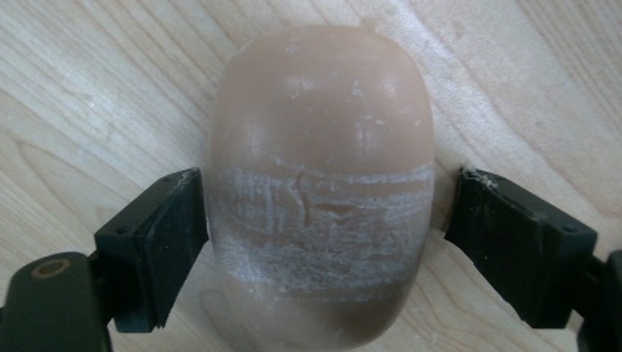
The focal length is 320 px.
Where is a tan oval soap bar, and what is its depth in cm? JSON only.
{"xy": [320, 182], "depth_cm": 6.4}
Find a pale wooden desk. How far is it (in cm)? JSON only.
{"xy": [88, 88], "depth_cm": 9.3}
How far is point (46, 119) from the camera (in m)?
0.097
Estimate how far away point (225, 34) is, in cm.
8.7
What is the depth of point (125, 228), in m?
0.061
